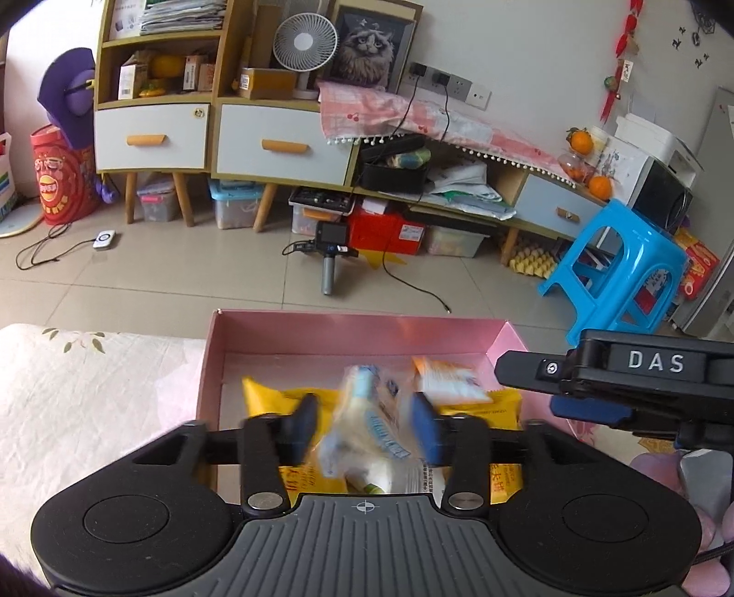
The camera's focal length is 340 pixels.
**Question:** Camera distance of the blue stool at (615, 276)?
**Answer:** 32.2 inches

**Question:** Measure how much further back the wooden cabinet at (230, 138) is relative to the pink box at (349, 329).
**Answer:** 19.0 inches

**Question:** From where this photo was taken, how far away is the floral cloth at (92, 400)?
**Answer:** 7.2 inches

